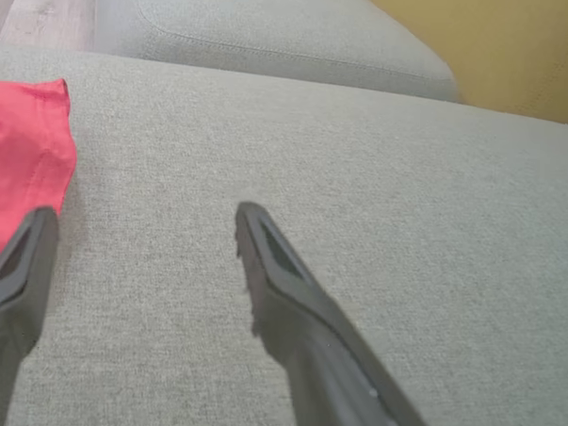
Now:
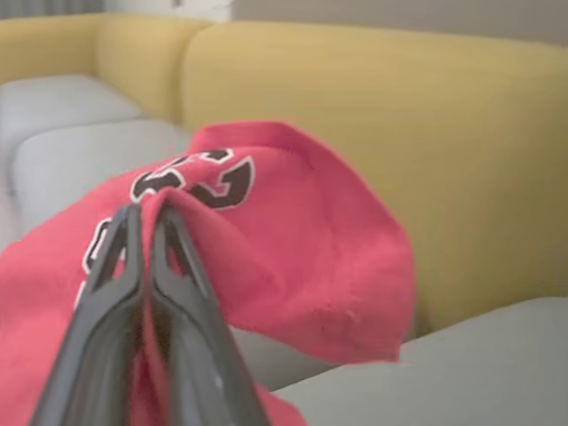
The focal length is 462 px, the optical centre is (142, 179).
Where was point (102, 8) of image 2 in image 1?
out of view
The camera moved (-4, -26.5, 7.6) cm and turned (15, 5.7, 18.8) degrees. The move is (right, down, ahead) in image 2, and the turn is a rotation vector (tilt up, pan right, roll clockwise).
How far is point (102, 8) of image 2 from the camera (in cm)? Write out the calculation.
Match in image 1: out of view, so can't triangulate
Estimated depth ≈ 367.2 cm
